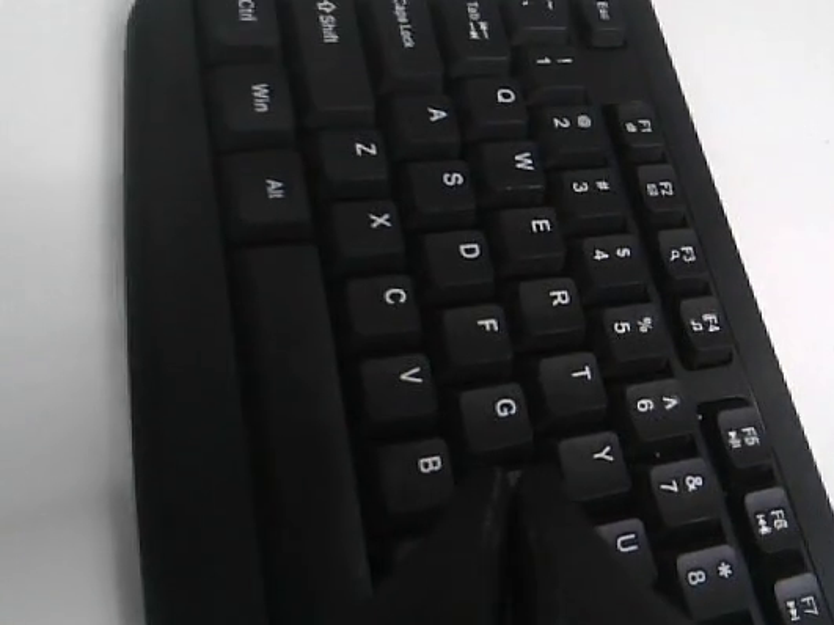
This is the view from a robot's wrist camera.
Centering the tool tip on the keyboard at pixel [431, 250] calls for a sideways translation of 0.7 in left.
The approach depth from the fingertips to the keyboard is about 2.8 in.
Measured in the wrist cam image, the keyboard's vertical distance from the end effector's aim line is 1.3 in up.
